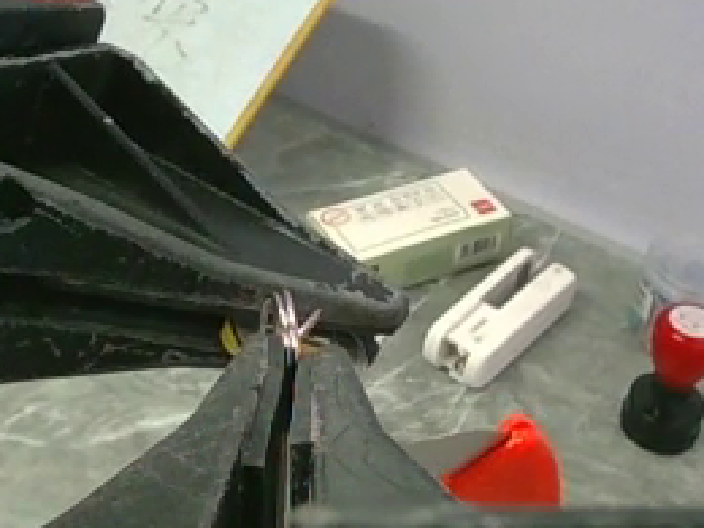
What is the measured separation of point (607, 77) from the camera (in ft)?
2.180

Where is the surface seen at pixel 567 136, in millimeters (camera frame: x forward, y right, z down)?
(704, 142, -84)

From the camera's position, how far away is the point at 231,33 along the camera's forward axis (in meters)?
0.675

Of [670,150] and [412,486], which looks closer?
[412,486]

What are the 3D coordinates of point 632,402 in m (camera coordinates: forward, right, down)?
(0.559, 0.146, 0.072)

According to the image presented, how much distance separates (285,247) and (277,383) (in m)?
0.076

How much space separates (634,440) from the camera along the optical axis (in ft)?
1.825

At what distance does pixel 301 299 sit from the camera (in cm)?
19.0

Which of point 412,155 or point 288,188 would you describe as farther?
point 412,155

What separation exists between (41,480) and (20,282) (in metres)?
0.367

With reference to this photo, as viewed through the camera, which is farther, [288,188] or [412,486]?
[288,188]

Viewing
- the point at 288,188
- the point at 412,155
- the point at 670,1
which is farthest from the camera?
the point at 412,155

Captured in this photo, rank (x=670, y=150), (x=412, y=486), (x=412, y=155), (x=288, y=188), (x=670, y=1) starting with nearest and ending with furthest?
(x=412, y=486) < (x=670, y=1) < (x=670, y=150) < (x=288, y=188) < (x=412, y=155)

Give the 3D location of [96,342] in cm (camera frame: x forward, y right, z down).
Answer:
(18.0, -4.3, 1.3)

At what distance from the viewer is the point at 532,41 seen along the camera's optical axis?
68.3 cm

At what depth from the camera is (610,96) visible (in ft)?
2.198

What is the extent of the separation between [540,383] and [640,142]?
0.605 feet

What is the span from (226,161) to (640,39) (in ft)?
1.598

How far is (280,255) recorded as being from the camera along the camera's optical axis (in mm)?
196

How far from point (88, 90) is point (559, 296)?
1.445 ft

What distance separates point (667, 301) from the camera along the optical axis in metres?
0.587

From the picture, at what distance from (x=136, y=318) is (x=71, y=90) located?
0.044m

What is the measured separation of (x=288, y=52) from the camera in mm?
659
